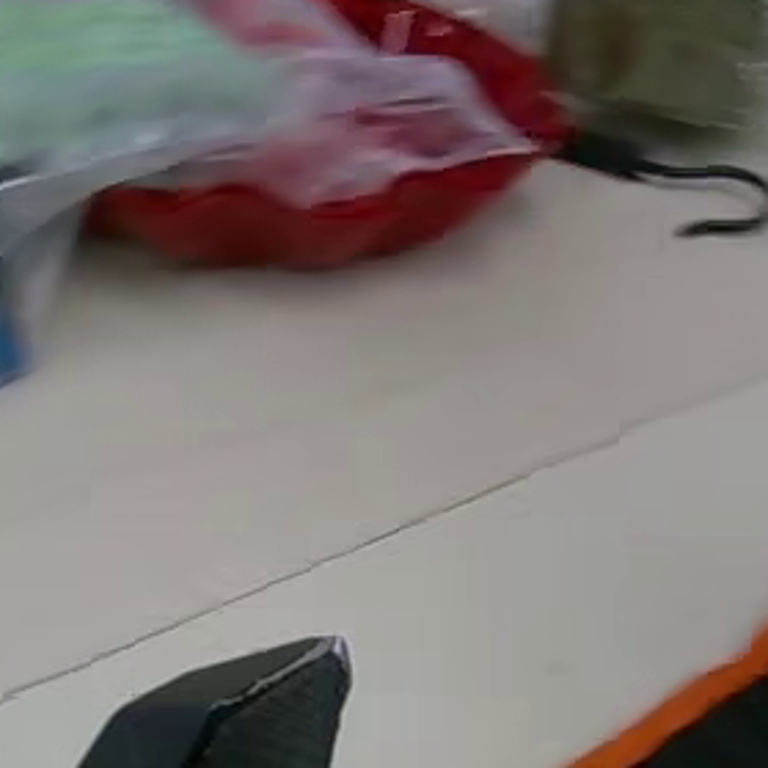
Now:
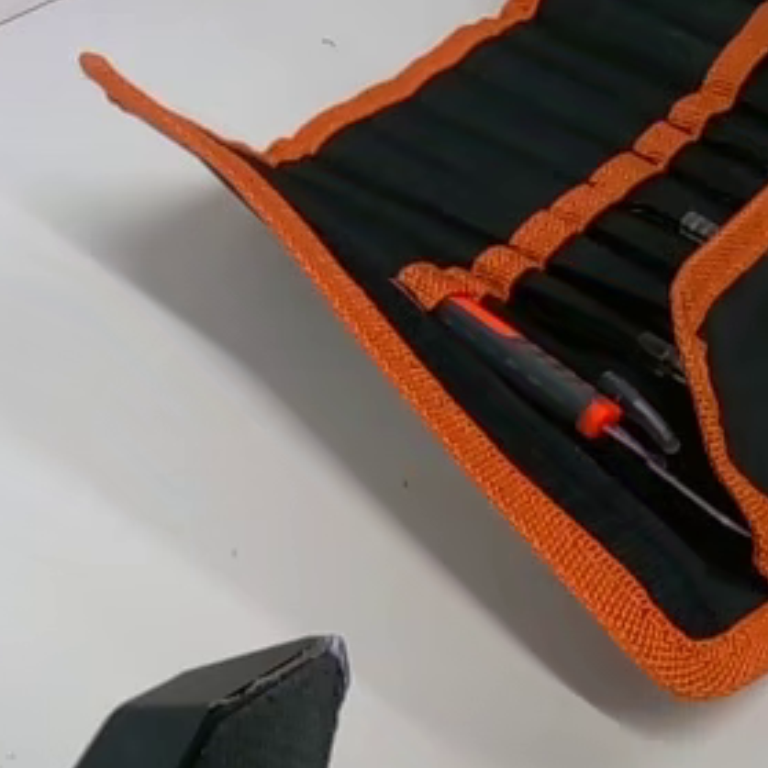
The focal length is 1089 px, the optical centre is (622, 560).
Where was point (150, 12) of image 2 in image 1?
[391, 596]
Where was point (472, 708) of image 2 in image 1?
out of view
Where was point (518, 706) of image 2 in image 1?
out of view
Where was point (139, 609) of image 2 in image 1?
out of view
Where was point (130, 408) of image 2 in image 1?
out of view
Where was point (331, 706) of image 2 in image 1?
on the gripper
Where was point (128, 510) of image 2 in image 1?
out of view
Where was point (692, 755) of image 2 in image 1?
out of view
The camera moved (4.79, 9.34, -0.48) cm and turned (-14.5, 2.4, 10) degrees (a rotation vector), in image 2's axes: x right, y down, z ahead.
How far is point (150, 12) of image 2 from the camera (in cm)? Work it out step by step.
In image 1: (391, 596)
Lens distortion: too large to triangulate
Depth ≈ 28.0 cm
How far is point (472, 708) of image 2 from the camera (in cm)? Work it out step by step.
In image 1: out of view, so can't triangulate
Depth ≈ 17.6 cm
